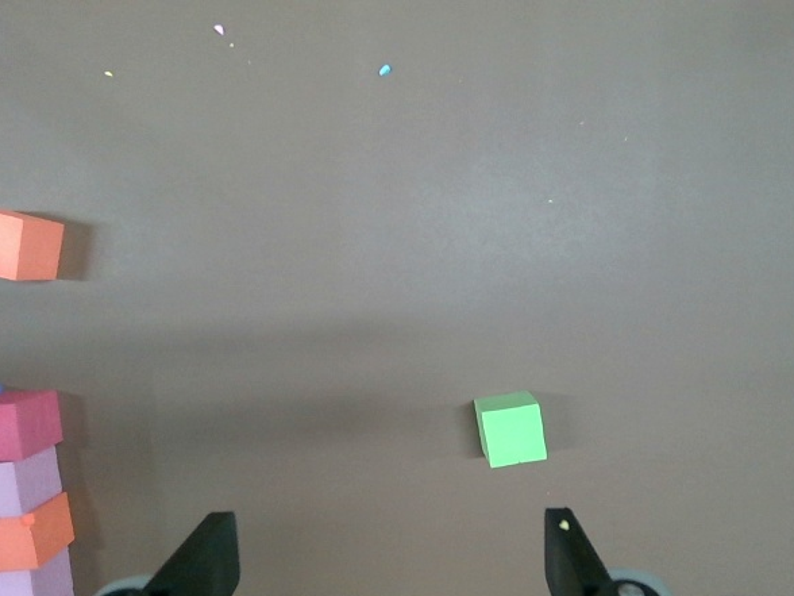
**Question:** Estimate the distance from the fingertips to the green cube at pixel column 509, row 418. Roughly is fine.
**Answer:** 15 inches, roughly.

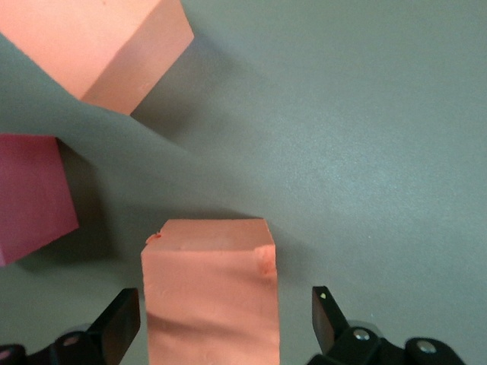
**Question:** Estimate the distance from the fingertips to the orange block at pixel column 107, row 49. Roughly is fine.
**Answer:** 5 inches, roughly.

